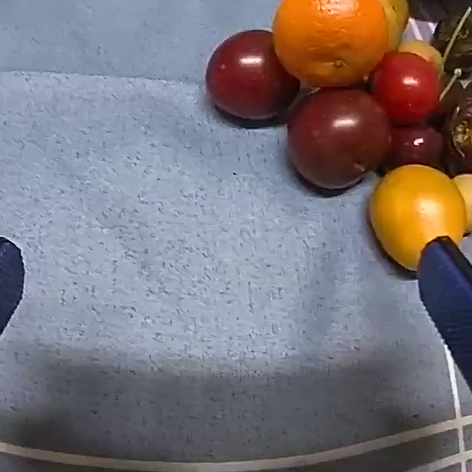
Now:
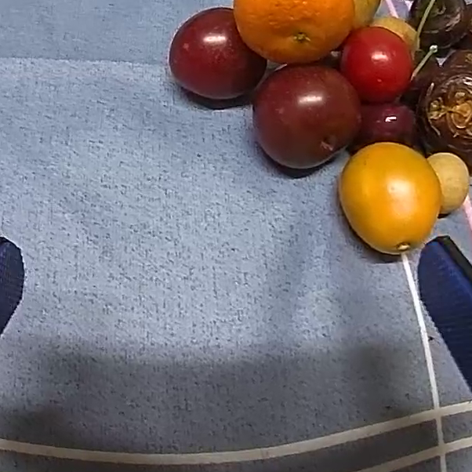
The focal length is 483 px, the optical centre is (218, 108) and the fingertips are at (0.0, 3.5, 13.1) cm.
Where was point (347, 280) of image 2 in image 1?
[377, 296]
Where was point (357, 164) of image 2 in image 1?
[388, 185]
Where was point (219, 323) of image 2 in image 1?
[255, 336]
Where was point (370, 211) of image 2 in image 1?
[401, 231]
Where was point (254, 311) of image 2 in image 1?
[288, 325]
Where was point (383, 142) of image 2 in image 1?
[412, 164]
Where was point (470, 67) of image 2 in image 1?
out of view
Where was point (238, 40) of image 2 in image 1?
[275, 62]
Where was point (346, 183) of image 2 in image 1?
[378, 203]
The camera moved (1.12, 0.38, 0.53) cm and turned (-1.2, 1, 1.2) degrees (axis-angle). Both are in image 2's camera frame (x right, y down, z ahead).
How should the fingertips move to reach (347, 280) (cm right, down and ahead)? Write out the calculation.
In image 1: (377, 296)
Lens distortion: too large to triangulate
Depth by eye ≈ 15.8 cm
Right of the camera ≈ 4.5 cm
Down from the camera ≈ 6.0 cm
From the fingertips = (right, down, depth) - fingertips = (4.5, 6.0, 15.8) - (0.0, 3.5, 13.1) = (4.5, 2.5, 2.7) cm
Would closing now pinch that exact spot? no
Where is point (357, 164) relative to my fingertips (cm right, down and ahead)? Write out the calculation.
In image 1: (388, 185)
Lens distortion: too large to triangulate
Depth by eye ≈ 16.1 cm
Right of the camera ≈ 4.8 cm
Down from the camera ≈ 1.9 cm
From the fingertips = (right, down, depth) - fingertips = (4.8, 1.9, 16.1) - (0.0, 3.5, 13.1) = (4.8, -1.6, 3.0) cm
Would closing now pinch that exact spot? no
